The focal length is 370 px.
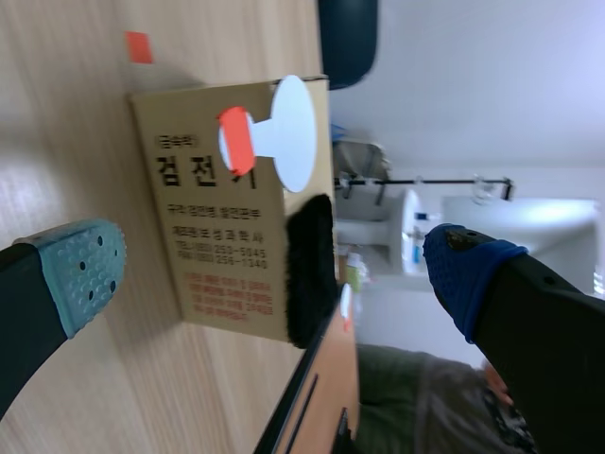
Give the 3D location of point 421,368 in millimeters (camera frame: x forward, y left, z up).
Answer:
(1224, -376, -478)

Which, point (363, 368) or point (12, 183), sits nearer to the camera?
point (12, 183)

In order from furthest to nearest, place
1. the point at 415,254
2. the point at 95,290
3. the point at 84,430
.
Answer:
the point at 415,254 > the point at 84,430 > the point at 95,290

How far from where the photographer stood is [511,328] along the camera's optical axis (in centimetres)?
8.0

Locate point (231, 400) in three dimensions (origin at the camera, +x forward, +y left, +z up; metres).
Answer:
(0.383, 0.080, -0.183)

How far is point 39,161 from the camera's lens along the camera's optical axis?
0.196 meters

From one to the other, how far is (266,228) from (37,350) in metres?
0.158

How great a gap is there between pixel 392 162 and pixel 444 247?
2430 mm

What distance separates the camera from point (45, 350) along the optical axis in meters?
0.081

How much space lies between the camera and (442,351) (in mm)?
2234

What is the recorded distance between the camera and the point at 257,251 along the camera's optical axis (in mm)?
240

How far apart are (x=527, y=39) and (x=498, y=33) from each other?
4.22 inches

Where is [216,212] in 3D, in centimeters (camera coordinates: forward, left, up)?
(24.1, 6.0, 0.8)

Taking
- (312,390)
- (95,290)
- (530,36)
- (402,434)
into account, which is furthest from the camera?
(530,36)

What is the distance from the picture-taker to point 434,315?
7.334ft

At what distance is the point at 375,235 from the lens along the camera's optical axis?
2.411 metres

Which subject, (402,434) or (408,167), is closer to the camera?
(402,434)

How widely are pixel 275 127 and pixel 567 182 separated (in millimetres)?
2508

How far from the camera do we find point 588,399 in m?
0.062

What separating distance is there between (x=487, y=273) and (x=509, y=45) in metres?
1.591

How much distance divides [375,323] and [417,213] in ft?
2.511

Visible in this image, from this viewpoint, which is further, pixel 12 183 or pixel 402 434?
pixel 402 434

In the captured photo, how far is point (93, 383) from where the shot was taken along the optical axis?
232 mm
